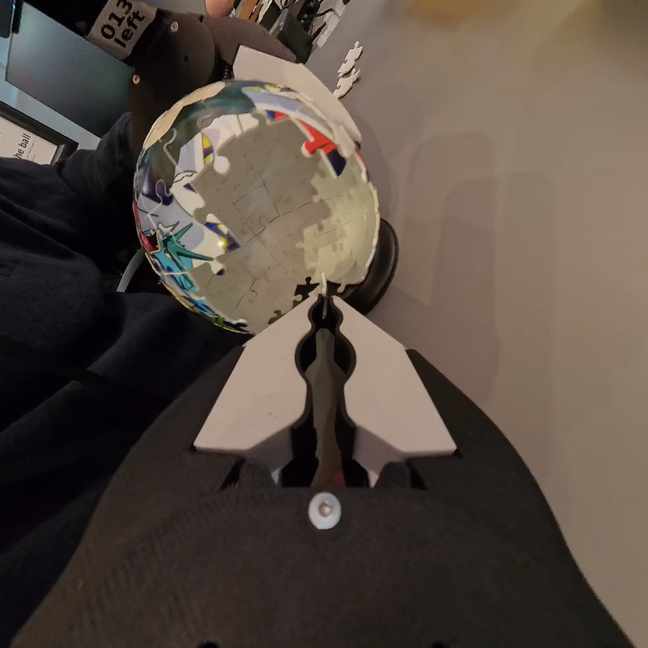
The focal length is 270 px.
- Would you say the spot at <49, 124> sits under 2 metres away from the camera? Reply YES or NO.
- NO
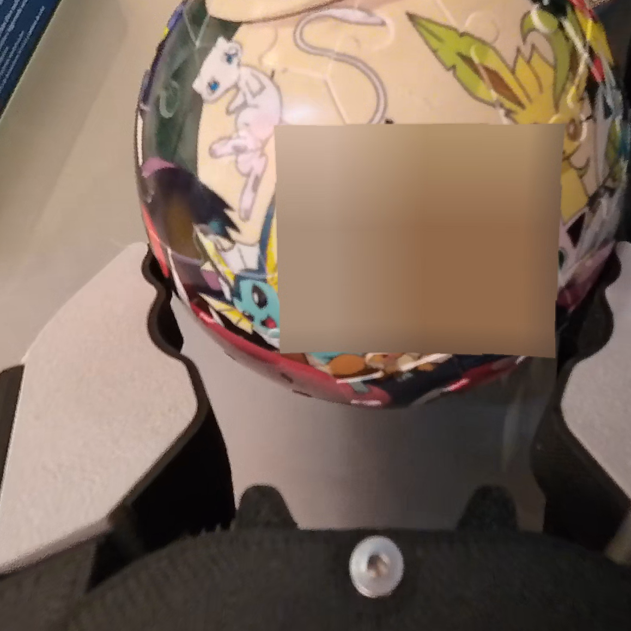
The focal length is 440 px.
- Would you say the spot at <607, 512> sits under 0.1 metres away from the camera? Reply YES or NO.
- YES
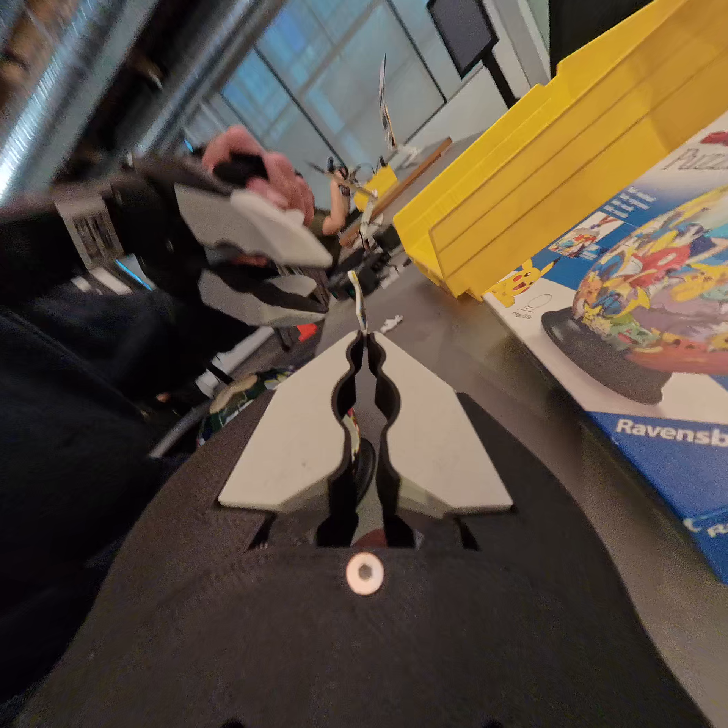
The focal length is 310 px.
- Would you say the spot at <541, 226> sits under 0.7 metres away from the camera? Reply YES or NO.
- YES
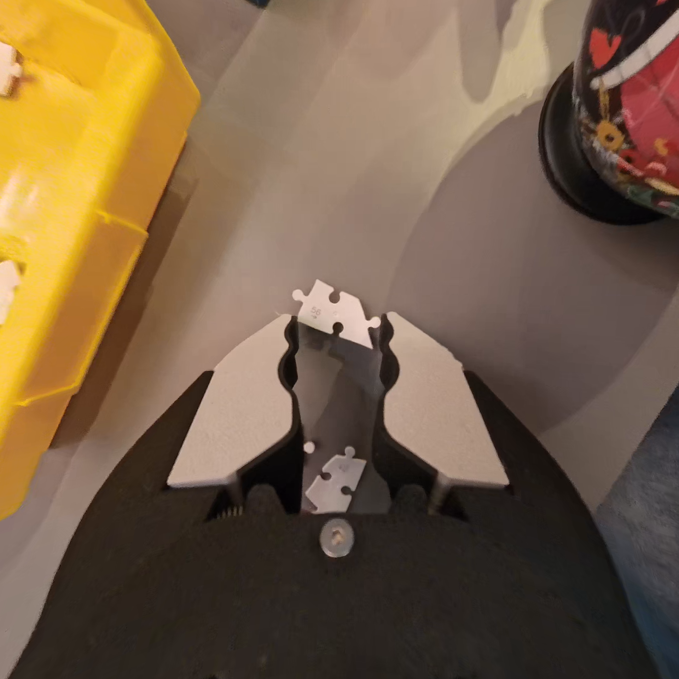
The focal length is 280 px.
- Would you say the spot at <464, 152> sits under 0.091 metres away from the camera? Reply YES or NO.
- NO
